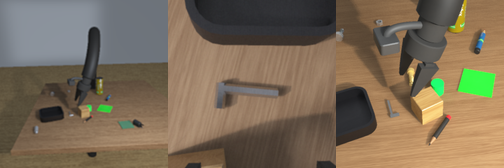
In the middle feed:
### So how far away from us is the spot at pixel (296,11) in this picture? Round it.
I'd estimate 20 cm.

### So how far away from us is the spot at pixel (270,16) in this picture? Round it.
I'd estimate 20 cm.

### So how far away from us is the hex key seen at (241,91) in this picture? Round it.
I'd estimate 19 cm.

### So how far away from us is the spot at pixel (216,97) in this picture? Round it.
I'd estimate 19 cm.

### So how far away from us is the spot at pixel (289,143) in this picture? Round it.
I'd estimate 20 cm.

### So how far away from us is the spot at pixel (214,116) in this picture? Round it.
I'd estimate 19 cm.

